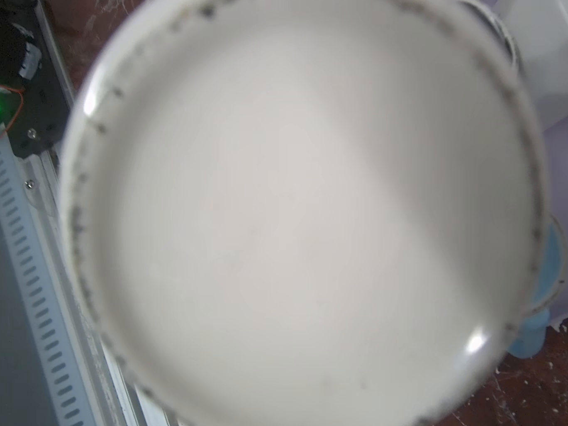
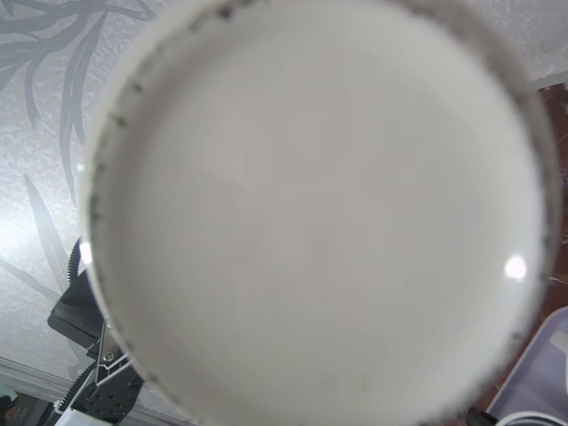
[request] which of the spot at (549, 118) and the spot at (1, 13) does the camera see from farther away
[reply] spot at (1, 13)
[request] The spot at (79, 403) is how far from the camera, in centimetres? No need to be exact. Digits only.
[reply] 31
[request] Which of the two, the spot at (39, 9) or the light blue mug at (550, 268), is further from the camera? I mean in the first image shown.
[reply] spot at (39, 9)
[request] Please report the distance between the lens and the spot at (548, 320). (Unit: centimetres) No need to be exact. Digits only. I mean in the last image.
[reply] 28
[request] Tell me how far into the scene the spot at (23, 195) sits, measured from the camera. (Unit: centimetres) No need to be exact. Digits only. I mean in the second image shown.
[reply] 61
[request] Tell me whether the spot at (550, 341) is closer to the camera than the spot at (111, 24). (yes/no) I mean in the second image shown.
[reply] yes
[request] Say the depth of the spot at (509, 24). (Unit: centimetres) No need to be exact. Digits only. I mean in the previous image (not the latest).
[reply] 15
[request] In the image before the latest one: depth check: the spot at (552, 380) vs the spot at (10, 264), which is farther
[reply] spot at (10, 264)
